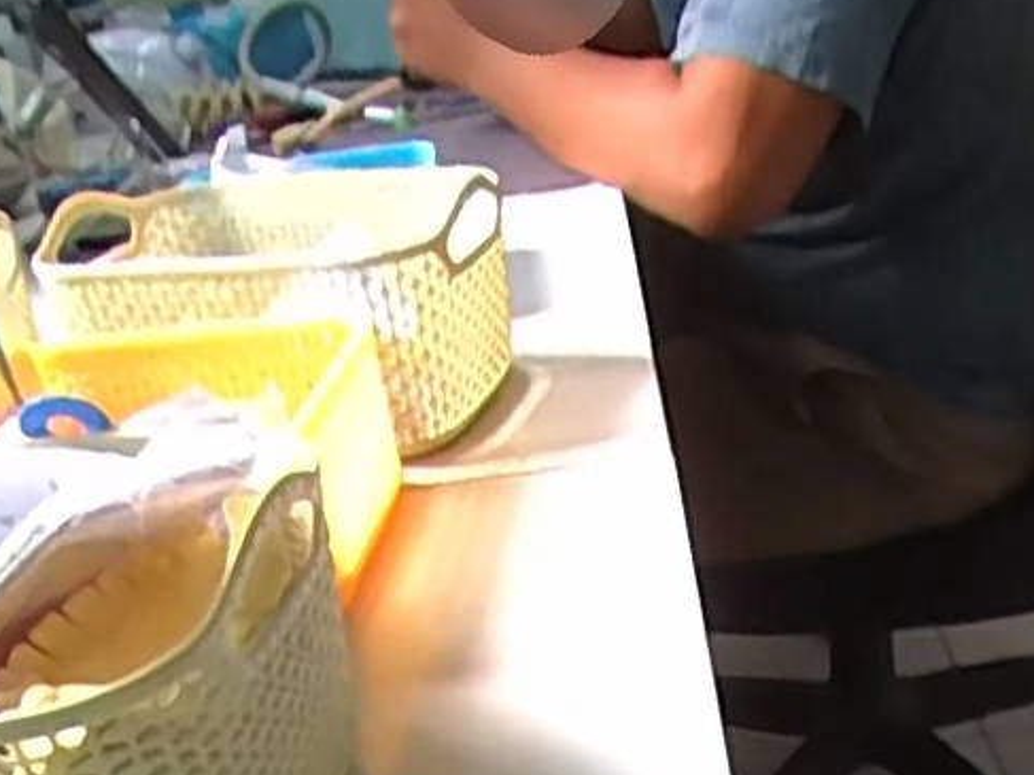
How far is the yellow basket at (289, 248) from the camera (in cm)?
52.8
